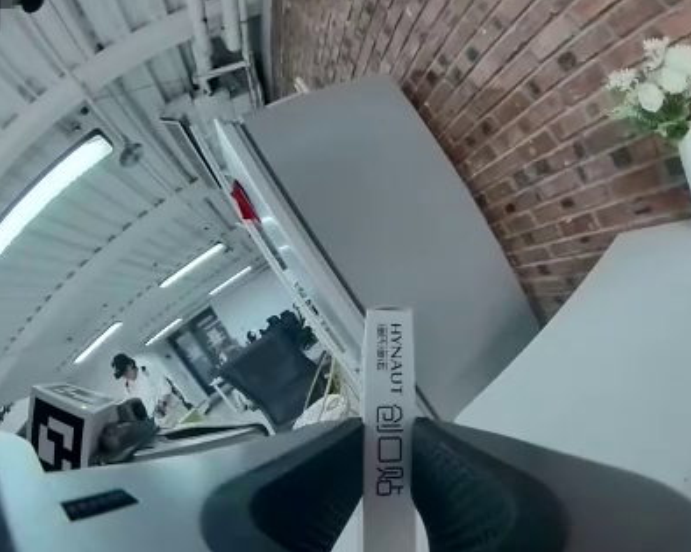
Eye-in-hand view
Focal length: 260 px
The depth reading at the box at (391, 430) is 95 mm.
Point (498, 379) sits 351 mm from the camera.
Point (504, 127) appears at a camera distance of 593 mm.
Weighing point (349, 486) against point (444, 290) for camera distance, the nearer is point (349, 486).
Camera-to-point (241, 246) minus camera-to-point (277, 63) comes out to 2497 mm.
